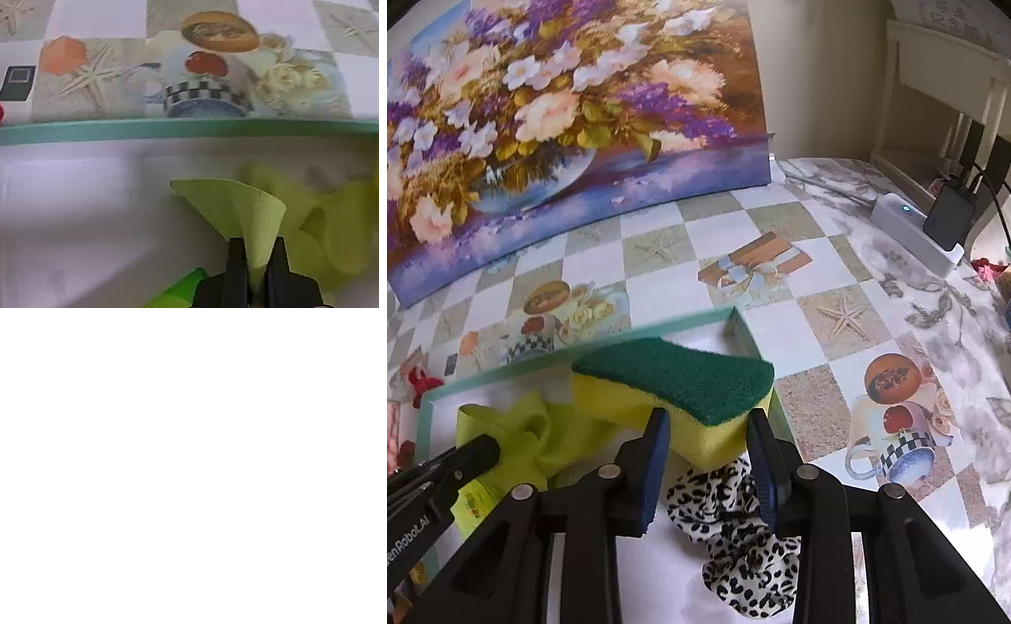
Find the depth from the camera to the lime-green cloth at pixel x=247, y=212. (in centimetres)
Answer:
11.9 centimeters.
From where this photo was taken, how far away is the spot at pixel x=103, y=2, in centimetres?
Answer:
22.4 centimeters.
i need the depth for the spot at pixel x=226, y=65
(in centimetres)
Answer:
21.4 centimeters.
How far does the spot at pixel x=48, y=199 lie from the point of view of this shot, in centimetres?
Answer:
16.1 centimeters.
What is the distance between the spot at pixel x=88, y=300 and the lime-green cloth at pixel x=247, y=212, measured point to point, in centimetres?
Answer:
8.4 centimeters.
